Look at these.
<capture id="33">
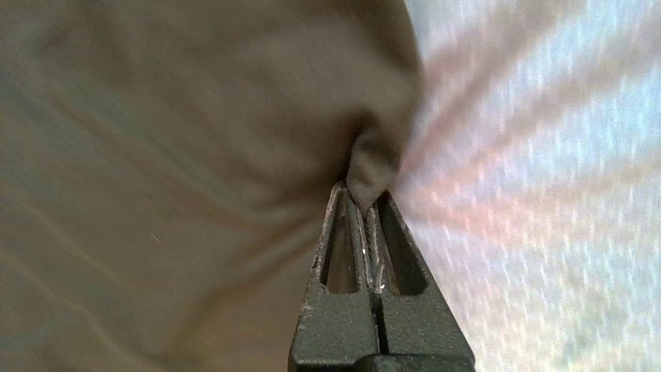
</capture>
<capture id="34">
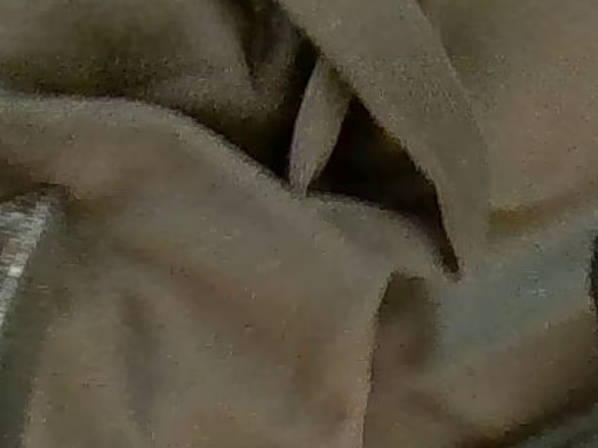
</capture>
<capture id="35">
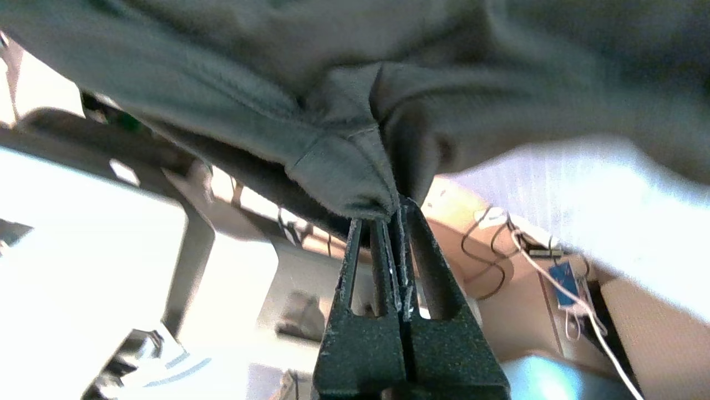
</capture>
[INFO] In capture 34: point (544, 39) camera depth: 15 cm
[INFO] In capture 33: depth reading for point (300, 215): 14 cm
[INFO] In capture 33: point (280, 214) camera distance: 14 cm
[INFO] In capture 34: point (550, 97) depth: 16 cm
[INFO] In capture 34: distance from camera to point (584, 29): 15 cm
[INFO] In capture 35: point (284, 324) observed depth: 34 cm
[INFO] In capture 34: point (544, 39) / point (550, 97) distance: 1 cm
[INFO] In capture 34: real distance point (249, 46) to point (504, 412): 9 cm
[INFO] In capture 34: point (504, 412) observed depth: 18 cm
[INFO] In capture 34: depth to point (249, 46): 14 cm
